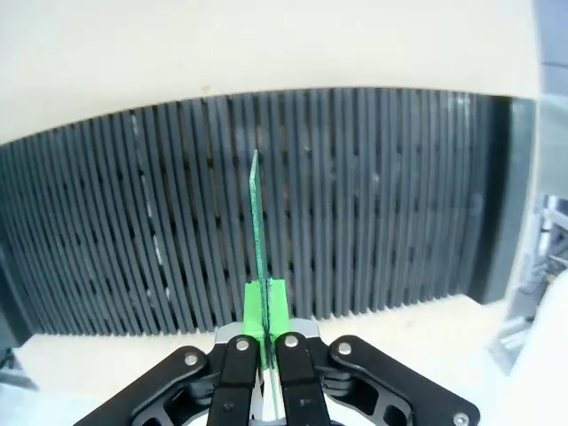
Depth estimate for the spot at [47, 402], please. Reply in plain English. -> Looks like 28.1 cm.
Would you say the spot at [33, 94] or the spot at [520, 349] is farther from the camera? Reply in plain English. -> the spot at [520, 349]
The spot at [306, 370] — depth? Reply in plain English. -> 8.8 cm, roughly.
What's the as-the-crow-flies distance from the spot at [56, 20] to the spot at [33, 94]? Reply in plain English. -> Somewhere around 6.1 cm.
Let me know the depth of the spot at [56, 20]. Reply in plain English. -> 16.3 cm from the camera.
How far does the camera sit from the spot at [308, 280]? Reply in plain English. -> About 23.4 cm from the camera.
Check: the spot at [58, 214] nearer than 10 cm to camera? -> no
